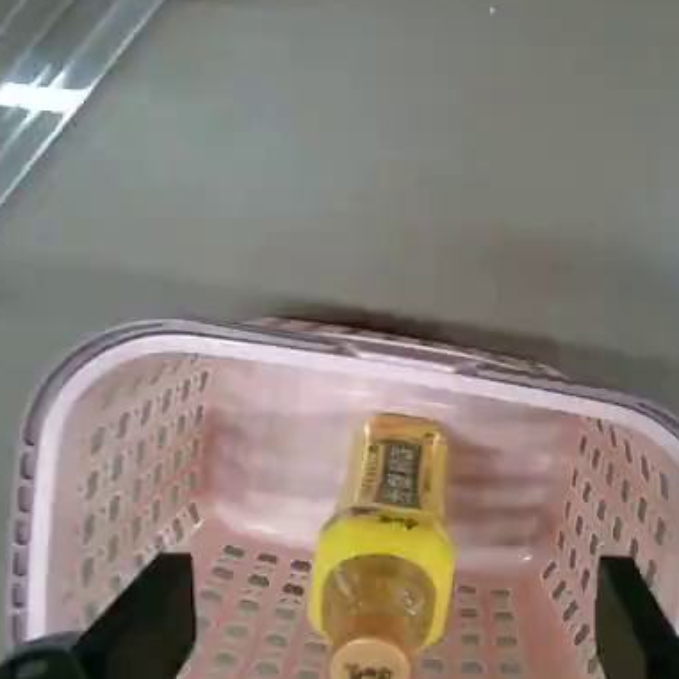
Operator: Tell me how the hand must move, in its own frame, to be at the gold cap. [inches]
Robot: 0.7 inches to the left, 3.0 inches down, 3.2 inches forward
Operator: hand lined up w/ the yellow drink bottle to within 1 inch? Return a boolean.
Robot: false
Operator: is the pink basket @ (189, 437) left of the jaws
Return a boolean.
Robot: true
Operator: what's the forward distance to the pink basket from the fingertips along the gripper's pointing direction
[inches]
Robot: 10.3 inches
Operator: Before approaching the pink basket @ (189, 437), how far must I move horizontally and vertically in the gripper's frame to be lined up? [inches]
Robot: 5.8 inches to the left, 1.7 inches down
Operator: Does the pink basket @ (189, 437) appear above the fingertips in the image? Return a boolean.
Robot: true
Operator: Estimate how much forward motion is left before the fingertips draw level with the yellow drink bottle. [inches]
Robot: 4.8 inches
